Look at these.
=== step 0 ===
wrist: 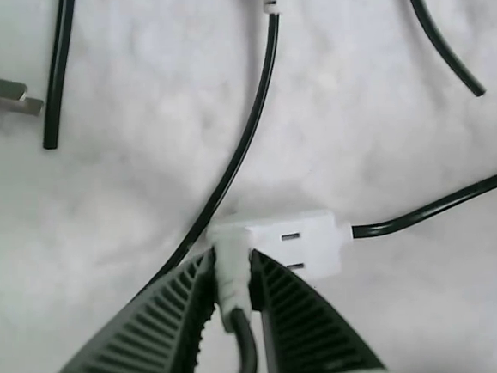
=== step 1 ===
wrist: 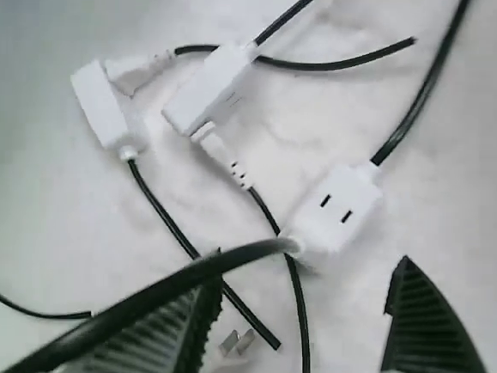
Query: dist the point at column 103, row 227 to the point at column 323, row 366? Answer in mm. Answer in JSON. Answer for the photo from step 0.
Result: {"estimate_mm": 107}
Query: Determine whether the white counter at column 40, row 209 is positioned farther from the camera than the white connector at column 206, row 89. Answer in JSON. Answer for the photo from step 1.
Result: {"estimate": true}
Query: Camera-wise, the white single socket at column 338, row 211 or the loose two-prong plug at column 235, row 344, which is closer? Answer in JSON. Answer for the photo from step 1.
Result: {"estimate": "white single socket"}
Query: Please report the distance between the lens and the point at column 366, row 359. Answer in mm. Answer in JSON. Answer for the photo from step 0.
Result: {"estimate_mm": 84}
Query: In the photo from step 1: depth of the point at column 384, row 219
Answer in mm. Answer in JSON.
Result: {"estimate_mm": 187}
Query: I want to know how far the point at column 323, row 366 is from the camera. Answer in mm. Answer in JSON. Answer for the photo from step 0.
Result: {"estimate_mm": 84}
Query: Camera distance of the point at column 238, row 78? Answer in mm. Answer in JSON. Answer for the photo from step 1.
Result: {"estimate_mm": 186}
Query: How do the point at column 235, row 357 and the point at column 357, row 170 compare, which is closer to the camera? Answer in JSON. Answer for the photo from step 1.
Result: {"estimate": "point at column 357, row 170"}
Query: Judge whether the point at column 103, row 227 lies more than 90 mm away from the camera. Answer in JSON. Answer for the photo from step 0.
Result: {"estimate": true}
